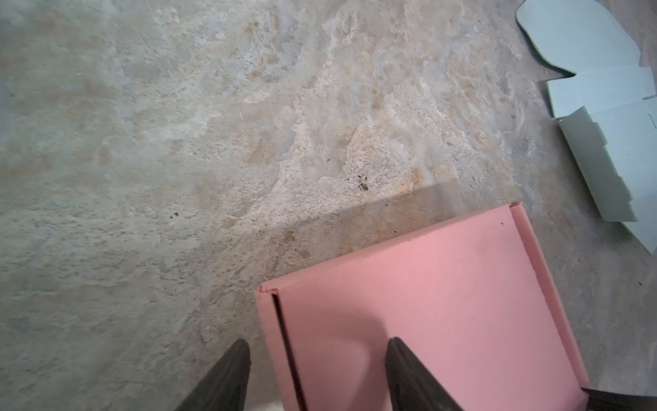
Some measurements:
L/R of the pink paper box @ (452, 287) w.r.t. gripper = right
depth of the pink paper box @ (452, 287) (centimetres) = 11.4
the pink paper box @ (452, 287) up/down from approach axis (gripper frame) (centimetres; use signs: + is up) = 0.8
